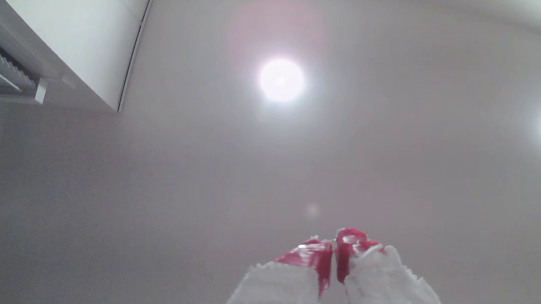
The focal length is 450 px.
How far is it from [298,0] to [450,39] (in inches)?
7.22

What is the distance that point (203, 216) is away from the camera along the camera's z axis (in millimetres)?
433

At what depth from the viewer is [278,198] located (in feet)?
1.433

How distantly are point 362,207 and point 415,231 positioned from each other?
0.200 ft

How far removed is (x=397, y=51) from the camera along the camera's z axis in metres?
0.473

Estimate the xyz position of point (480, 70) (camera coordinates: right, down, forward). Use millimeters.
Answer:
(243, -96, 471)

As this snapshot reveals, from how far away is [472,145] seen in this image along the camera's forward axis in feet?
1.478

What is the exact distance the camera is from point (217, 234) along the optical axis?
0.429m

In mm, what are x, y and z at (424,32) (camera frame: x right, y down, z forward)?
(176, -139, 480)

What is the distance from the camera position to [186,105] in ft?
1.496

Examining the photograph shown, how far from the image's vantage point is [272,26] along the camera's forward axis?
0.476m

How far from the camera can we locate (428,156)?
44.7 cm

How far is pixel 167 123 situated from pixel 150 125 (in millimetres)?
20

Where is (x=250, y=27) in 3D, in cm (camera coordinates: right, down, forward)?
(-2.3, -13.6, 47.6)

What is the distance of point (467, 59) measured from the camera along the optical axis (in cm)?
47.4

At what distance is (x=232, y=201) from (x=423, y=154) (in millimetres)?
201

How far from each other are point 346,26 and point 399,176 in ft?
0.572

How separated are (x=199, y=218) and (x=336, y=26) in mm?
252
